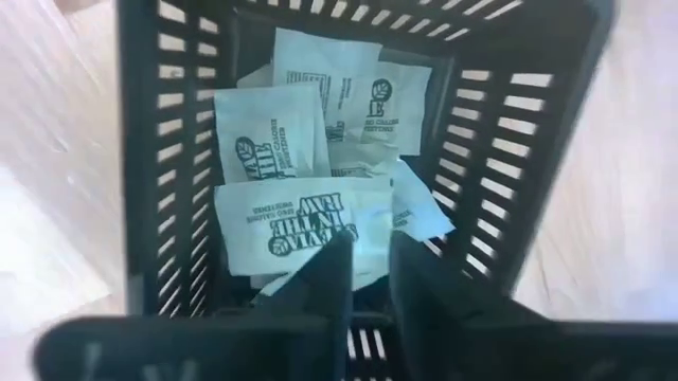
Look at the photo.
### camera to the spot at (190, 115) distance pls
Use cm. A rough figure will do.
10

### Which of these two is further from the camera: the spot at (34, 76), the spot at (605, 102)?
spot at (605, 102)

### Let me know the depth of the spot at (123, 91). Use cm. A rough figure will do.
7

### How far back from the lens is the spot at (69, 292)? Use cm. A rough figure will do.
15

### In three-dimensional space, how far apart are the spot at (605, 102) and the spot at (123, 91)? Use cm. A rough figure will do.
19

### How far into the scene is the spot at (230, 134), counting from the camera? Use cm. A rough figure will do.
12

